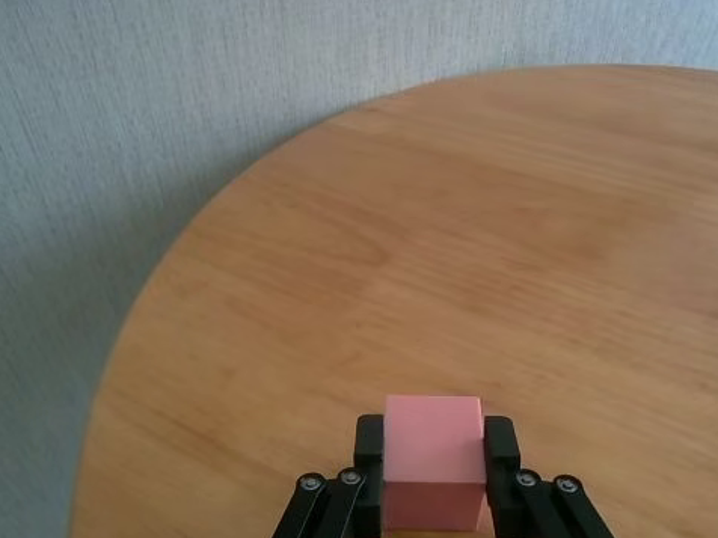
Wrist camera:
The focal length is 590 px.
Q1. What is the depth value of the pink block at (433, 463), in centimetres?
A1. 16.4 centimetres.

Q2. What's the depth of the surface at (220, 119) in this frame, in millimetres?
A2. 377 millimetres.

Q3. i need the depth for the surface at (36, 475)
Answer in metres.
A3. 0.452 metres.

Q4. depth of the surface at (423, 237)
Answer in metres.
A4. 0.302 metres.

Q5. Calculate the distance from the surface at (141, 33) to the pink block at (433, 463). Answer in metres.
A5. 0.278 metres.

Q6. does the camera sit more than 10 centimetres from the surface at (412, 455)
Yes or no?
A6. Yes.

